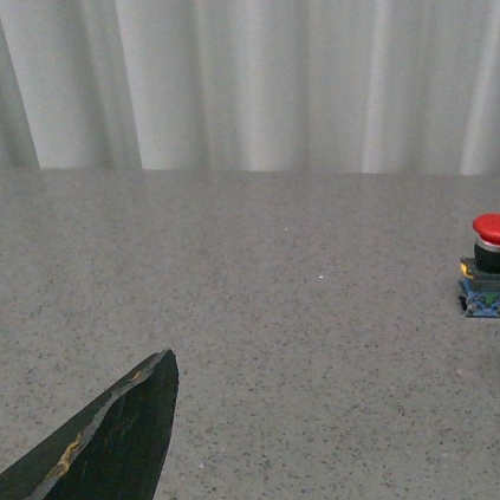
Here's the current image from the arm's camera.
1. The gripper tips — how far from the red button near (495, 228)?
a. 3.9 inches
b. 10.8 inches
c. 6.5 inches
b
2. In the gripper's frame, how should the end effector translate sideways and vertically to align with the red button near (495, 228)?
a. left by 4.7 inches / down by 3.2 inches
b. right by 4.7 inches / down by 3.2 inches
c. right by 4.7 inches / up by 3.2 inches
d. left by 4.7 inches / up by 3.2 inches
b
